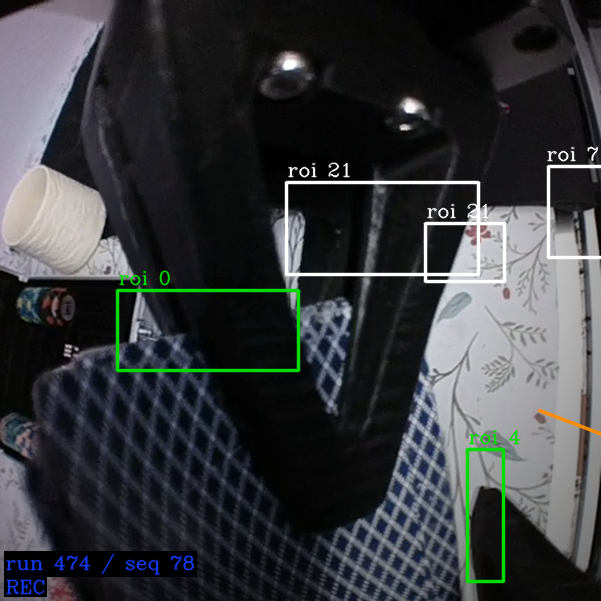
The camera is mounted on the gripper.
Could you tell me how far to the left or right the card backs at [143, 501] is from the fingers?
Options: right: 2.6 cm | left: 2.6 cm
left: 2.6 cm
